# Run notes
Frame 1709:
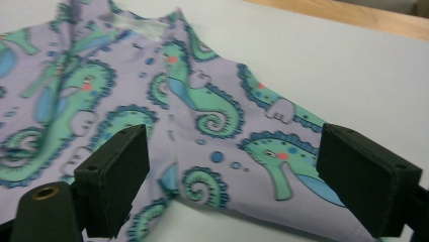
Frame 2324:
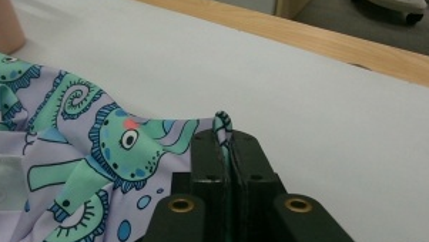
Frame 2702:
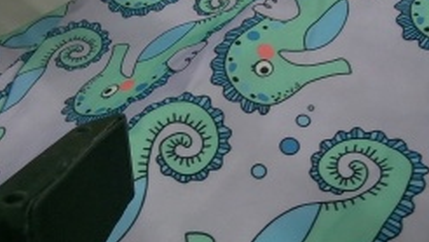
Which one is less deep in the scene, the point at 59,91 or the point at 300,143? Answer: the point at 300,143
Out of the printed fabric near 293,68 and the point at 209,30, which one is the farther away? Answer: the point at 209,30
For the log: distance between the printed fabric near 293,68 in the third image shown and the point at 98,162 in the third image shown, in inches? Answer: approx. 4.4 in
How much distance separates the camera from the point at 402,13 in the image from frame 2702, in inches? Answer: approx. 6.6 in
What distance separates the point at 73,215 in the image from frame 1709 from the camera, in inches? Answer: approx. 2.0 in
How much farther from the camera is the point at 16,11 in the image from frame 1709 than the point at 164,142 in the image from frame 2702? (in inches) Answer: 4.6 in
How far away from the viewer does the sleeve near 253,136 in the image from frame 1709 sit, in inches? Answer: approx. 6.8 in
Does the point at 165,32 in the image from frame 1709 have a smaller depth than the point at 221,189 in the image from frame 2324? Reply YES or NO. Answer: NO
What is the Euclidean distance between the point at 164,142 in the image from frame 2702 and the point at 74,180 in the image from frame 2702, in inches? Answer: approx. 3.7 in
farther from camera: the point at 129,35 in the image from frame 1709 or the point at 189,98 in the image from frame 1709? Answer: the point at 129,35 in the image from frame 1709
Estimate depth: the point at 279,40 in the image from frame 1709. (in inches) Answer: approx. 9.6 in
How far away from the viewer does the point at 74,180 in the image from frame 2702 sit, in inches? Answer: approx. 2.9 in
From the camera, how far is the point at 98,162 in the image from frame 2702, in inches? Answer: approx. 3.3 in
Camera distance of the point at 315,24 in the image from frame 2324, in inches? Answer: approx. 63.0 in
